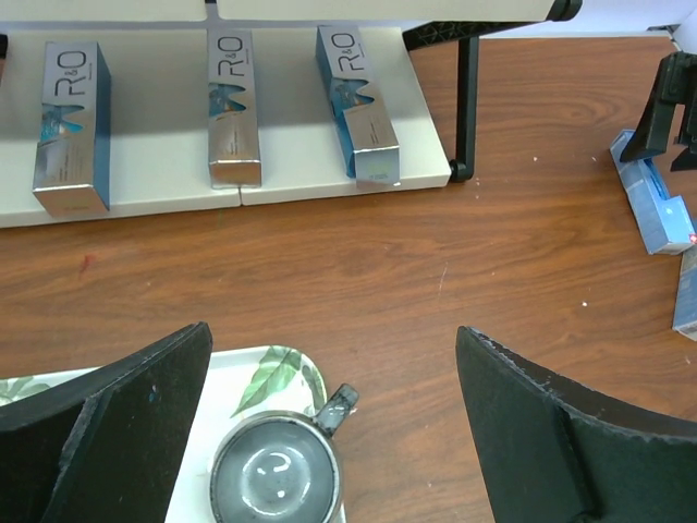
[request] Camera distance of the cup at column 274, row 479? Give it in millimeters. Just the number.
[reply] 332
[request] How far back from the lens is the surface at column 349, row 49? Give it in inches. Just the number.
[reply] 18.7
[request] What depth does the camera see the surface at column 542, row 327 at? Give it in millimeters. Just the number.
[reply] 436
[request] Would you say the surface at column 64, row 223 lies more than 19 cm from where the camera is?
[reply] yep
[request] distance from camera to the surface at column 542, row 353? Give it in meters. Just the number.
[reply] 0.424
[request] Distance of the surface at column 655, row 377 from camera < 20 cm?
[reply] nope
